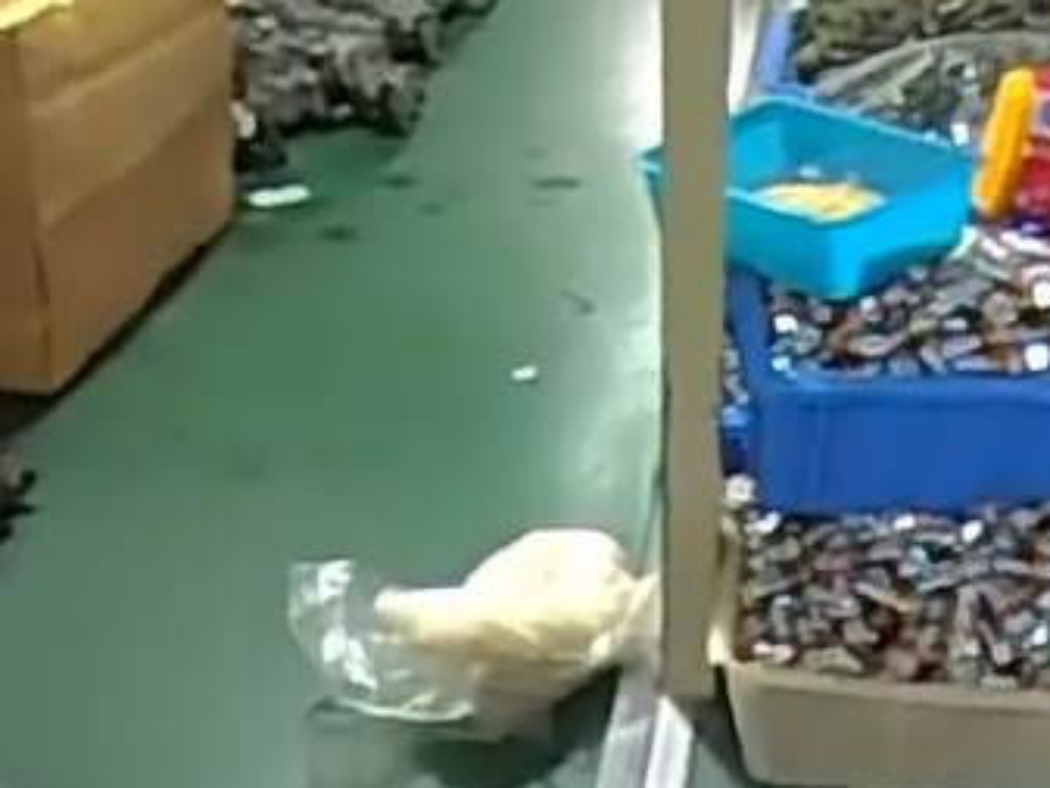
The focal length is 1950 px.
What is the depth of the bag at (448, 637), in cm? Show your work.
Endpoints: (293, 637), (656, 586)
Real span ≈ 16.9 cm
Apparent span = sqrt((656 - 293)^2 + (637 - 586)^2) = 367 px
Distance from the camera = focal length * real span / apparent span = 1950 * 16.9 / 367 = 89.8 cm
